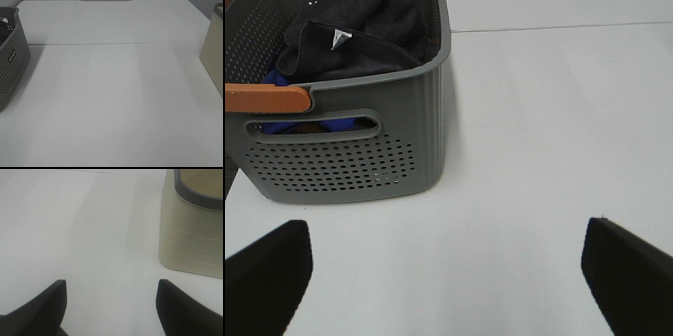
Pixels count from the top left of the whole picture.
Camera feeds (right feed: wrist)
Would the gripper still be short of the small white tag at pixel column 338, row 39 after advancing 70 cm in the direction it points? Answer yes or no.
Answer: No.
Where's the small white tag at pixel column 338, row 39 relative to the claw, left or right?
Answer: From what I can see, left.
